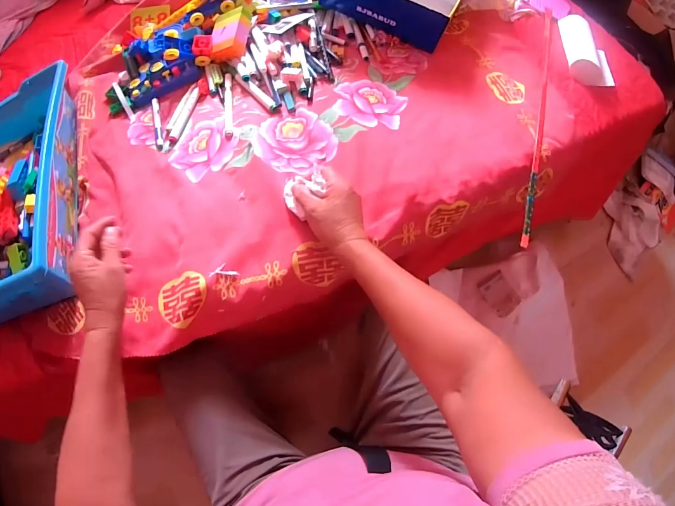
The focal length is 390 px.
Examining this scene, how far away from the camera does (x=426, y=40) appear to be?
0.59 metres

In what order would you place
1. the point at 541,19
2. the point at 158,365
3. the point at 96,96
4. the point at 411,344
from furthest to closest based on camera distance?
1. the point at 541,19
2. the point at 96,96
3. the point at 158,365
4. the point at 411,344

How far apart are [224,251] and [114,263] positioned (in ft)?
0.52

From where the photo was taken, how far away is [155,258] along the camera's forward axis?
48.1 cm

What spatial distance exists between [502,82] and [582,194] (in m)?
0.32

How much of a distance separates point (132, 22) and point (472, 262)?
1.00m

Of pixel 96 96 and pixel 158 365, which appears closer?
pixel 158 365

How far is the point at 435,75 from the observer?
58.2 cm

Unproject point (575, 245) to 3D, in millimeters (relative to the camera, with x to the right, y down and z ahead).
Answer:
(698, -13, 990)

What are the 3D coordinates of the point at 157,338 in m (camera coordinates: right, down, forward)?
(-0.227, 0.110, 0.448)

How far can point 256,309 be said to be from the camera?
0.48m

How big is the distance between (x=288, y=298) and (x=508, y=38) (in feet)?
2.08

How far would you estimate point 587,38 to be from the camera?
1.903 ft

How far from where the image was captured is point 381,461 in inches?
15.91

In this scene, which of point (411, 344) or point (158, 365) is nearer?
point (411, 344)

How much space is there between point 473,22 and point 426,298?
605mm

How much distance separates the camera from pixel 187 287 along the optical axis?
45.6 cm

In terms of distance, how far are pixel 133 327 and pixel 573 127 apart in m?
0.74

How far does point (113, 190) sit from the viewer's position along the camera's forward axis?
0.52 meters

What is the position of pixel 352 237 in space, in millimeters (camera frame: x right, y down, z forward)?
(17, -17, 433)

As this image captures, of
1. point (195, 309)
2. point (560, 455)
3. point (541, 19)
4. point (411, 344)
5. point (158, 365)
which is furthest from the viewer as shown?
point (541, 19)

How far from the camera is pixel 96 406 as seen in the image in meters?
0.29

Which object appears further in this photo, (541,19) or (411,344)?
(541,19)
